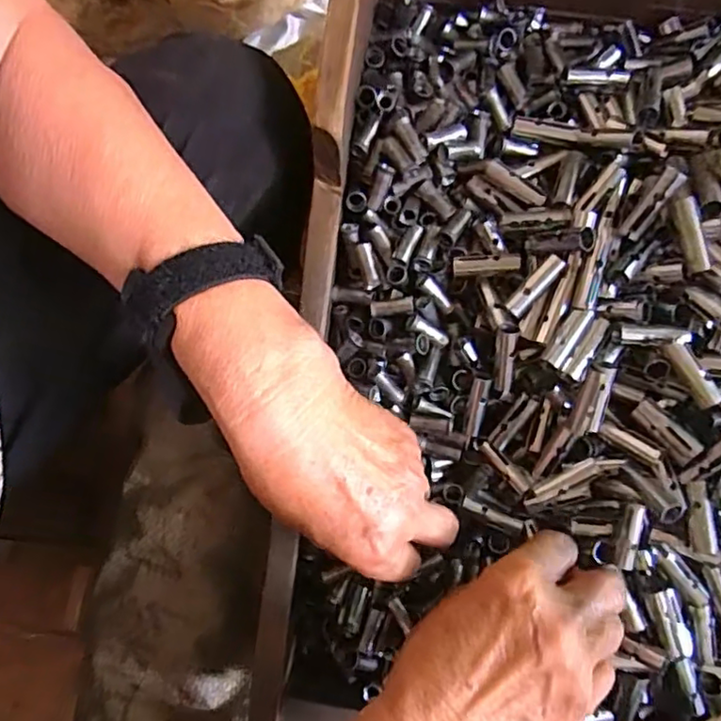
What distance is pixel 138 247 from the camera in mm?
269

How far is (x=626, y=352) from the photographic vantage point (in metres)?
0.33

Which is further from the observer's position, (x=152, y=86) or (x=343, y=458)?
(x=152, y=86)

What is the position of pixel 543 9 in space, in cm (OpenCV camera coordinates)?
(11.5, -21.7, 38.6)

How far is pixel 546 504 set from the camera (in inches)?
13.08

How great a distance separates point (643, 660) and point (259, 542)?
0.23 metres

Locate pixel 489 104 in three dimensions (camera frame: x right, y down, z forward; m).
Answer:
(0.075, -0.145, 0.353)

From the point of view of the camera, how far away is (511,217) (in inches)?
13.00

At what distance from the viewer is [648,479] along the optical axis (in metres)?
0.31

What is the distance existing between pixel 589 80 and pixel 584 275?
12.3 centimetres

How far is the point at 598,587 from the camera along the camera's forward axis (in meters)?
0.28

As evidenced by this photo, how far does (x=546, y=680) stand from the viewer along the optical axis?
0.839ft

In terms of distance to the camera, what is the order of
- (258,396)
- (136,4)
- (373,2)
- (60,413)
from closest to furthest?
(258,396), (373,2), (136,4), (60,413)

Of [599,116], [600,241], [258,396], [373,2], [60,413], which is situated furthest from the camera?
[60,413]

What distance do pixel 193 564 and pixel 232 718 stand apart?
0.09 meters

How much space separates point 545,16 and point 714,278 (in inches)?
8.07

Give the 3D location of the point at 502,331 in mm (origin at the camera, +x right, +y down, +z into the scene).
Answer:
(77, -14, 324)

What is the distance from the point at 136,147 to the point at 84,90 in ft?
0.11

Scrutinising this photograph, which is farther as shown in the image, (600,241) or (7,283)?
(7,283)

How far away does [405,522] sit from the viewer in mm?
274

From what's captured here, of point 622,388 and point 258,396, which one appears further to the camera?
point 622,388

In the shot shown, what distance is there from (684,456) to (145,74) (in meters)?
0.35

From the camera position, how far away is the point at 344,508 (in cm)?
26.5
